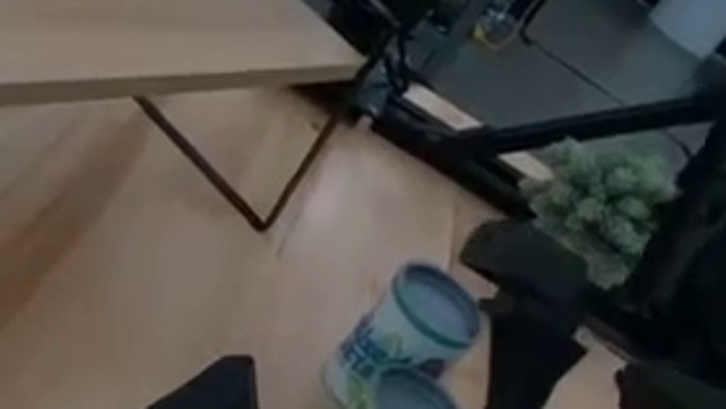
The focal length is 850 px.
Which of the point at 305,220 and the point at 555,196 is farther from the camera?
the point at 555,196

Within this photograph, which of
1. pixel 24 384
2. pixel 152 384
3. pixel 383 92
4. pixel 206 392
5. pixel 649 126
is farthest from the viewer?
pixel 383 92

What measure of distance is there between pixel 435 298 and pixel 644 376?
0.404 meters

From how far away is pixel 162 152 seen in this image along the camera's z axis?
609 millimetres

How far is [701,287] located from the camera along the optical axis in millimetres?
312

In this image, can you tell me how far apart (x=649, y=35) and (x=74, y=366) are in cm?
531.2

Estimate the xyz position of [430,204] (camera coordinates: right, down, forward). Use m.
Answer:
(0.062, 0.001, 0.777)

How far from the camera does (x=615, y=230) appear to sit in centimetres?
70.5

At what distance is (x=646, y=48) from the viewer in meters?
5.262

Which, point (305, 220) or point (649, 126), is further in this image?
point (649, 126)

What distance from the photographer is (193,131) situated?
0.652m

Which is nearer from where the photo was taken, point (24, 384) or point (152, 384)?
point (24, 384)

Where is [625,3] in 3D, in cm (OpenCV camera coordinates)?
(167.2, -127.0, 540.1)

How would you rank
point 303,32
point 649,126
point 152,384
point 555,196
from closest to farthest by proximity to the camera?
point 152,384
point 303,32
point 555,196
point 649,126

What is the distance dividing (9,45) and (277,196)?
12.58 inches

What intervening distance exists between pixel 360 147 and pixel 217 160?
0.182 m

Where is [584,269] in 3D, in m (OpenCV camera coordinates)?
(0.083, 0.024, 0.313)

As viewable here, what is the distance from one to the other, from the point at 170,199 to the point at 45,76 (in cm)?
24.5

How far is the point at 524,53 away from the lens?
4.101 m

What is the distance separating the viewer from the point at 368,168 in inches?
30.03

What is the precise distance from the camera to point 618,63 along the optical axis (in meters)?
4.816

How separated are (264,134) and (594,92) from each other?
3749 mm

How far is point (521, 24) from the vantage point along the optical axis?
406.2 centimetres
